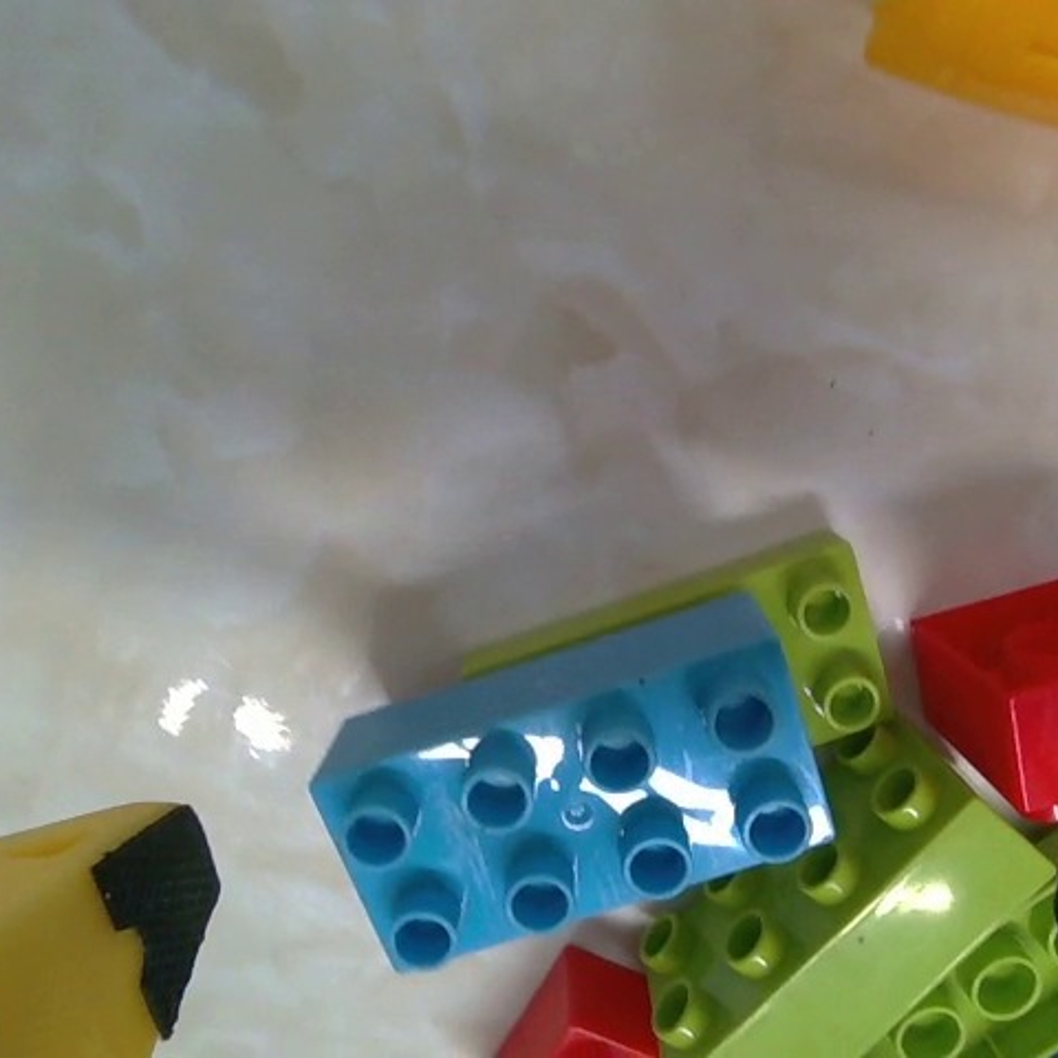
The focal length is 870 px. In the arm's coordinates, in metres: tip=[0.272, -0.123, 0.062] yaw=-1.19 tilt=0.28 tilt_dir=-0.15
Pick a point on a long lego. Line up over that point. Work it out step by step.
Long lego: at (631, 765)
Going straight down, the gripper lands at: (613, 781)
Gap right in the image ≈ 0.003 m
Gap up in the image ≈ 0.001 m
Image right, in the arm's axes = (cos(yaw), sin(yaw)) = (cos(-1.19), sin(-1.19)) = (0.372, -0.928)
Image up, in the arm's axes = (-sin(yaw), cos(yaw)) = (0.928, 0.372)
Move = gap right · image right + gap up · image up = 0.003 · (0.372, -0.928) + 0.001 · (0.928, 0.372) = (0.002, -0.002) m
Target = tip + move = (0.272, -0.123) + (0.002, -0.002) = (0.274, -0.125) m
Distance to move = √(0.002² + (-0.002)²) = 0.003 m
Lined up to begin with (within 0.02 m)? 0.003 < 0.02, so yes
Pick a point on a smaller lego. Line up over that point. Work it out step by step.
Smaller lego: at (587, 1012)
Going straight down, the gripper lands at: (613, 781)
Gap right in the image ≈ -0.002 m
Gap up in the image ≈ -0.054 m
Image right, in the arm's axes = (cos(yaw), sin(yaw)) = (cos(-1.19), sin(-1.19)) = (0.372, -0.928)
Image up, in the arm's axes = (-sin(yaw), cos(yaw)) = (0.928, 0.372)
Move = gap right · image right + gap up · image up = -0.002 · (0.372, -0.928) + (-0.054) · (0.928, 0.372) = (-0.051, -0.018) m
Target = tip + move = (0.272, -0.123) + (-0.051, -0.018) = (0.221, -0.141) m
Distance to move = √((-0.051)² + (-0.018)²) = 0.054 m
Lined up to begin with (within 0.02 m)? 0.054 ≥ 0.02, so no
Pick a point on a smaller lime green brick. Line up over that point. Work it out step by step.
Smaller lime green brick: at (1008, 1003)
Going straight down, the gripper lands at: (613, 781)
Gap right in the image ≈ 0.074 m
Gap up in the image ≈ -0.061 m
Image right, in the arm's axes = (cos(yaw), sin(yaw)) = (cos(-1.19), sin(-1.19)) = (0.372, -0.928)
Image up, in the arm's axes = (-sin(yaw), cos(yaw)) = (0.928, 0.372)
Move = gap right · image right + gap up · image up = 0.074 · (0.372, -0.928) + (-0.061) · (0.928, 0.372) = (-0.029, -0.091) m
Target = tip + move = (0.272, -0.123) + (-0.029, -0.091) = (0.243, -0.214) m
Distance to move = √((-0.029)² + (-0.091)²) = 0.096 m
Lined up to begin with (within 0.02 m)? 0.096 ≥ 0.02, so no
